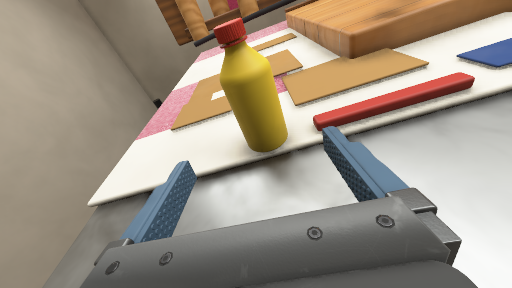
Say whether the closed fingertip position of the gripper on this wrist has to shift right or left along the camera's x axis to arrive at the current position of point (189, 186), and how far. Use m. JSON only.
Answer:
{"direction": "left", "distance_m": 0.052}

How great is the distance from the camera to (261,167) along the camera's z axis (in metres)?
0.218

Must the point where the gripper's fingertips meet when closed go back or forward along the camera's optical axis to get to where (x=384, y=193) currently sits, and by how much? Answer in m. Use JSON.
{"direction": "back", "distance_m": 0.076}

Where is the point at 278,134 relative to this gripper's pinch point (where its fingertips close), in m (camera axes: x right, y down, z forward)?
(0.025, -0.019, 0.049)

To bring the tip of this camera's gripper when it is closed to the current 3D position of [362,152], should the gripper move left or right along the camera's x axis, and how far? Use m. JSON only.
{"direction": "right", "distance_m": 0.061}

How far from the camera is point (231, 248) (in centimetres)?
6.0

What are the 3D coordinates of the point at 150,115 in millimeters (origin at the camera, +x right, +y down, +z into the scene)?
(-1183, -320, 2083)

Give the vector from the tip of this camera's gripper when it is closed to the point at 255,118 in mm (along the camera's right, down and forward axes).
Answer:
(0, -34, 30)

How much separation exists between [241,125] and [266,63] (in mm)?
67

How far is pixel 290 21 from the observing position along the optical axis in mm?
690

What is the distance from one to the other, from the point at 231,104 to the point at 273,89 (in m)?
0.044

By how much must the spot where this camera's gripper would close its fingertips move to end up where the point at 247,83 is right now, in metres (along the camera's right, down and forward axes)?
(-0.007, -0.062, 0.008)

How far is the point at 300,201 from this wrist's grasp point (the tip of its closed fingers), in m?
0.062

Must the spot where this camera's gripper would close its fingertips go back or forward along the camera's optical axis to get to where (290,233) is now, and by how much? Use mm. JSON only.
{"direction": "back", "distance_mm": 95}

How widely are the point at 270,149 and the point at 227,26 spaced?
12.4 cm

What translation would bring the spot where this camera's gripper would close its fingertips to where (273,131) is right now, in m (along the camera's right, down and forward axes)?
(0.019, -0.022, 0.044)

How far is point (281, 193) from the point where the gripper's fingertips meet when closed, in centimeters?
5.5

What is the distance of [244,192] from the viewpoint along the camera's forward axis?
0.198 metres

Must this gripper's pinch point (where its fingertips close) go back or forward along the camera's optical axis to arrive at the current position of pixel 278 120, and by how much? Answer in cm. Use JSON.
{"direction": "forward", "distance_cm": 4.3}

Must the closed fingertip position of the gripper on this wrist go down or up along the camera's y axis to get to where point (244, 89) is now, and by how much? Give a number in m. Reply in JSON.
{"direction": "up", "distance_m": 0.058}
